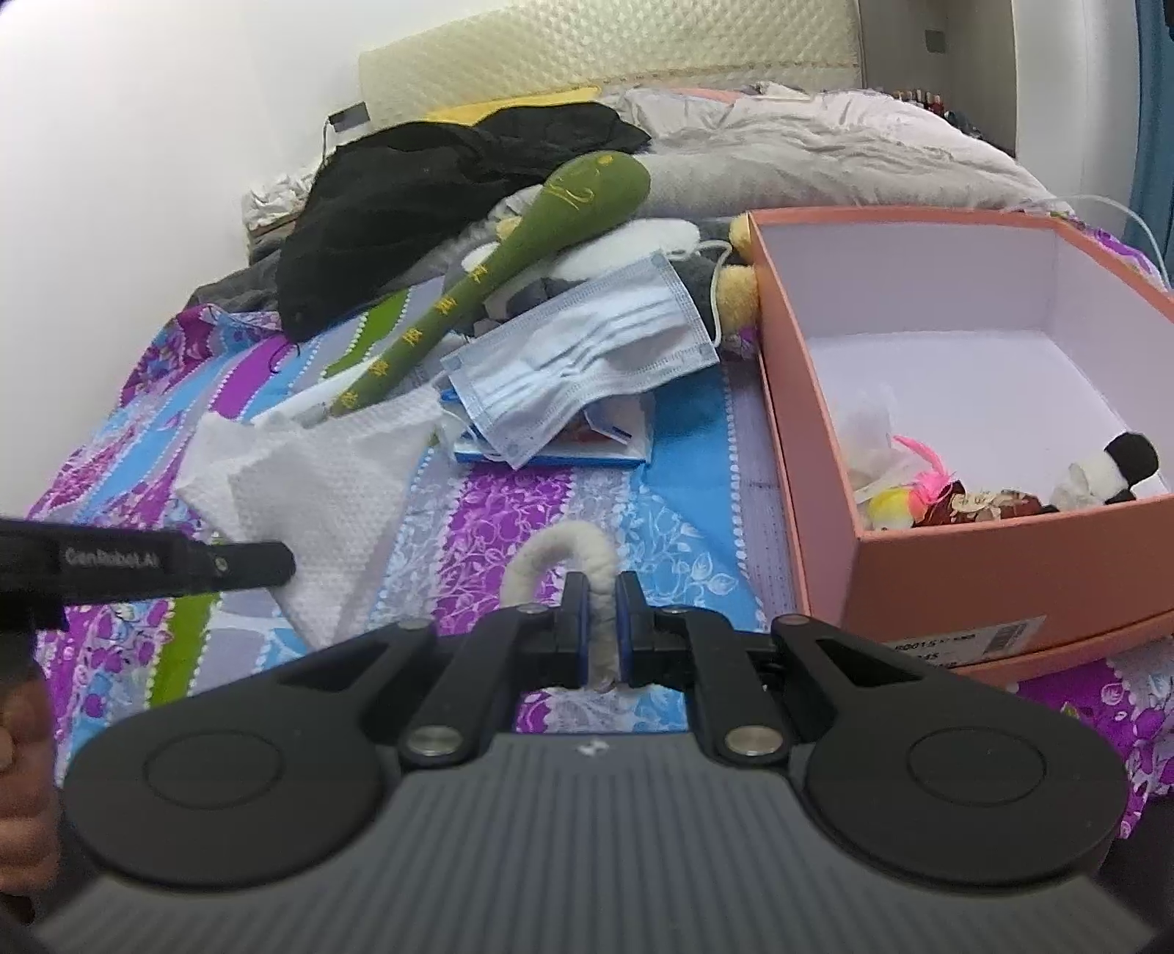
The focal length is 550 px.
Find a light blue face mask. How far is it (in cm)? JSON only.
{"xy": [625, 332], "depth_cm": 36.2}
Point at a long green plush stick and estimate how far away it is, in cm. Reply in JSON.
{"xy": [593, 194], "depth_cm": 42.3}
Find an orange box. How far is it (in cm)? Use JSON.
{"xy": [1017, 346], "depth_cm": 37.8}
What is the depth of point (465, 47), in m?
1.496
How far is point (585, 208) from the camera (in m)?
0.423
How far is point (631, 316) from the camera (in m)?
0.365
